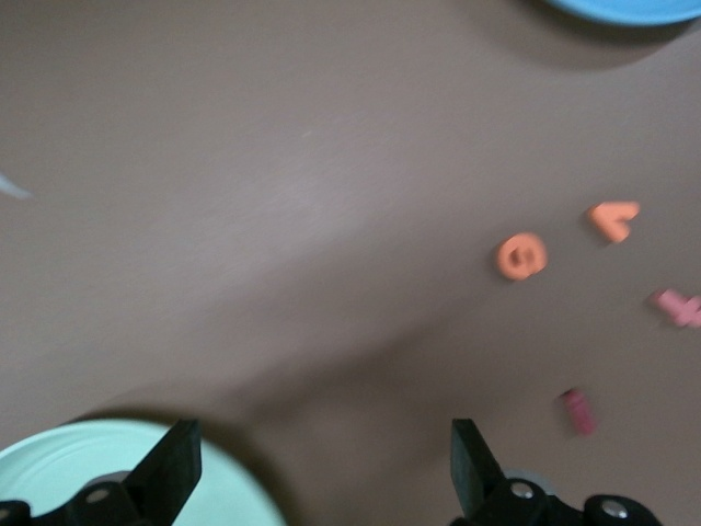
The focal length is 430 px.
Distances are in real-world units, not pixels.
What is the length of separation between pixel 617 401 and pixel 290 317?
8.13 inches

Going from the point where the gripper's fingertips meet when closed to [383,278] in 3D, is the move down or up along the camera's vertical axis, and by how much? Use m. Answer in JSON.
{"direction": "up", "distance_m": 0.056}

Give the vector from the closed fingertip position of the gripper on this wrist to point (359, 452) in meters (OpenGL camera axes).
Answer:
(0.014, -0.048, -0.088)

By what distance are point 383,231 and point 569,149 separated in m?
0.121

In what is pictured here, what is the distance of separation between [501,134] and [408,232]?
80 millimetres

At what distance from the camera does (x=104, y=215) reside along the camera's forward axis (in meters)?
0.238

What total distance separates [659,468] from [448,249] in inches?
7.58

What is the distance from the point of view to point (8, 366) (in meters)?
0.239

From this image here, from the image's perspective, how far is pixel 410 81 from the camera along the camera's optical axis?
24.3cm

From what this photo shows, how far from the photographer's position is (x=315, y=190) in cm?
24.3

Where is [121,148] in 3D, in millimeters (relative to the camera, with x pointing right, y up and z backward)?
(-131, 67, -236)

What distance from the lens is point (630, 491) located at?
0.862 feet

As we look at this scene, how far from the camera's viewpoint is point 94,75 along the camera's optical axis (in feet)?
0.766

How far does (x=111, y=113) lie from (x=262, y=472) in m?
0.223

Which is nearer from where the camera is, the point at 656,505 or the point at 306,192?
the point at 306,192

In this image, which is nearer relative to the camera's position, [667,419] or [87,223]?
[87,223]

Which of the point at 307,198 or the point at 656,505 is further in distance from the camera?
the point at 656,505

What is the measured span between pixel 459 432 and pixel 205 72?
22.4cm

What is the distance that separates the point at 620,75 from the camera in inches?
9.82

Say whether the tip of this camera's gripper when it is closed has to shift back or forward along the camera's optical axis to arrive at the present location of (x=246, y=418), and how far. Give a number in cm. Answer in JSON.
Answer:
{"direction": "forward", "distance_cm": 8.3}

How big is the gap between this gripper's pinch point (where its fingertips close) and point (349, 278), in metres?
0.100

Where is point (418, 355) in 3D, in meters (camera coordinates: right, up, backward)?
(0.039, -0.052, -0.252)

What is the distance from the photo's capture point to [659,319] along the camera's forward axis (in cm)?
25.8

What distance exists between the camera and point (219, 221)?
9.50 inches

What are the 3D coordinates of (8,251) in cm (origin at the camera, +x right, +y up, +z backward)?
(-19.4, 0.9, -23.6)
